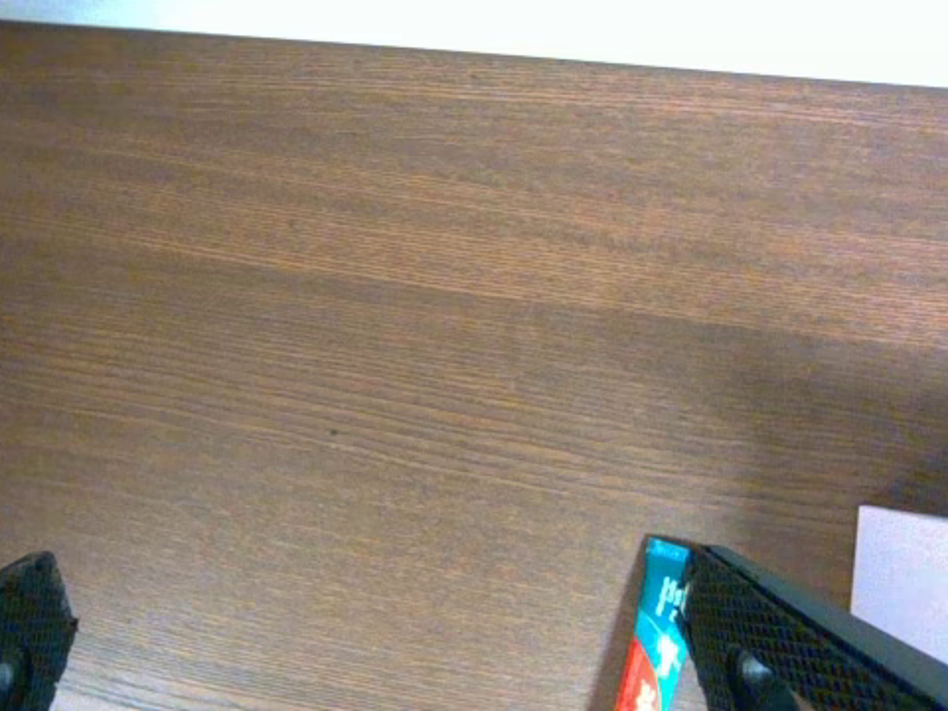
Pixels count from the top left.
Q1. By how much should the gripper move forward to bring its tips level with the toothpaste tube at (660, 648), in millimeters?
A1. 155 millimeters

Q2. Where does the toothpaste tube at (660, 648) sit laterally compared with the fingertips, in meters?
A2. right 0.141 meters

